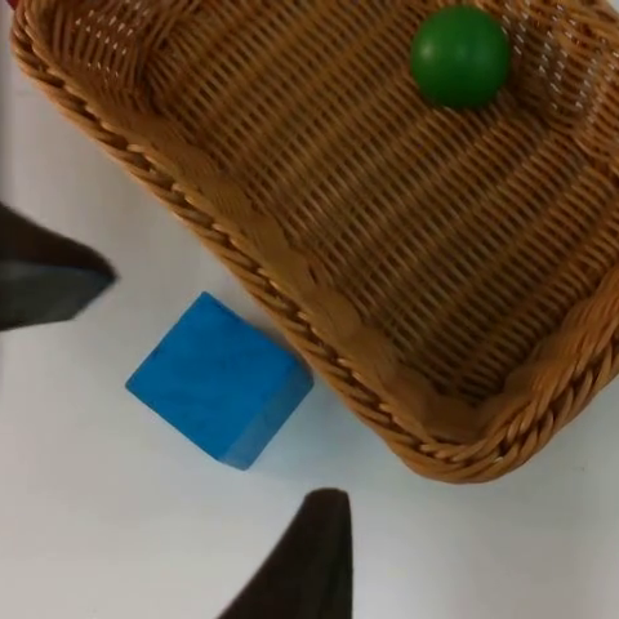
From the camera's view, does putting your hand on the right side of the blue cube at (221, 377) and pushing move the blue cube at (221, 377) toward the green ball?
no
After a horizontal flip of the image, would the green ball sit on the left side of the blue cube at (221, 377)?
yes
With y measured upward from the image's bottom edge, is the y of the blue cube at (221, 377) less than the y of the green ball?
yes
